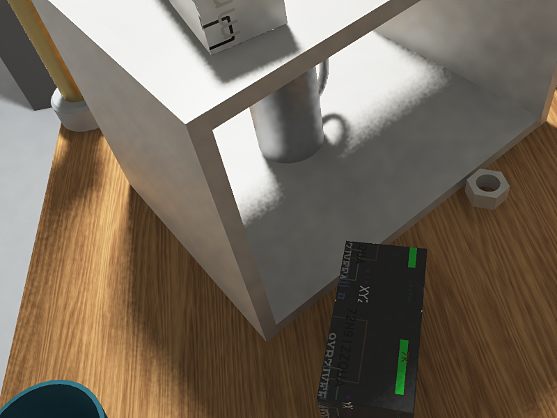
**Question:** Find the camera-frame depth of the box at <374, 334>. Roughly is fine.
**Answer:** Approximately 36 centimetres.

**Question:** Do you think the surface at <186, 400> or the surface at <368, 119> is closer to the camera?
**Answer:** The surface at <186, 400>.

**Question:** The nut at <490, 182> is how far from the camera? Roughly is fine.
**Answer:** Approximately 51 centimetres.

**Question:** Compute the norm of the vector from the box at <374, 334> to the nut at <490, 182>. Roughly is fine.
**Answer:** Approximately 23 centimetres.

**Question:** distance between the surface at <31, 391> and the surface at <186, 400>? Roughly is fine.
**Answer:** Approximately 11 centimetres.

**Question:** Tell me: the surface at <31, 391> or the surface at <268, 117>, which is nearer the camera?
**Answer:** The surface at <31, 391>.

